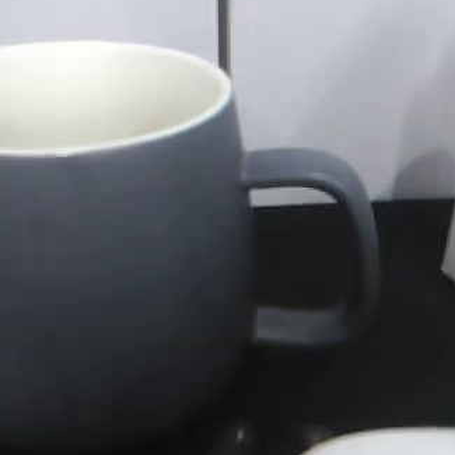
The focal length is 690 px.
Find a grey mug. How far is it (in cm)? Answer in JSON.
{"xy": [60, 245], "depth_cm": 14.0}
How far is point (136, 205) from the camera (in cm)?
14.1
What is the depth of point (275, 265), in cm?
25.5
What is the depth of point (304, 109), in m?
0.276
